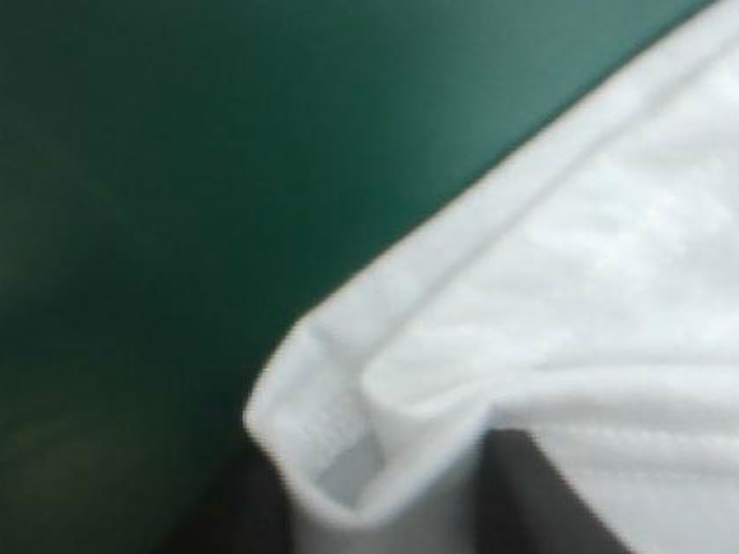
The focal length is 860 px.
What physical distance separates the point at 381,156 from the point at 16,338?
0.055m

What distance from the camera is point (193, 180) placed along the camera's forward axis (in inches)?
4.43

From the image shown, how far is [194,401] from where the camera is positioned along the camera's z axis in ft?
0.399

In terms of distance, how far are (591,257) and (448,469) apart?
0.035 metres

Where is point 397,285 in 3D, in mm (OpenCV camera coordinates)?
(4, 1, 117)

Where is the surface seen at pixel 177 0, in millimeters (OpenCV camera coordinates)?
(-23, -34, 106)

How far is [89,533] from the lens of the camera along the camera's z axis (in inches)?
5.02

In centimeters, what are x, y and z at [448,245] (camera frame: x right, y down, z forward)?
(1.1, -0.4, 11.6)

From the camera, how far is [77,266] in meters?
0.116

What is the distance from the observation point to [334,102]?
0.360 feet

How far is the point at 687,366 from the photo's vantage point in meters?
0.119

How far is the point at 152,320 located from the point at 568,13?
6.7 cm

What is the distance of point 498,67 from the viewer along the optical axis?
108mm

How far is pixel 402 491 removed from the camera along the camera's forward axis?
11.8 cm

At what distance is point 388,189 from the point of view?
4.45 inches

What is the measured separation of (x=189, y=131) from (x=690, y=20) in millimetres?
65

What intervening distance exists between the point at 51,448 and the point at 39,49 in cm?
5.5
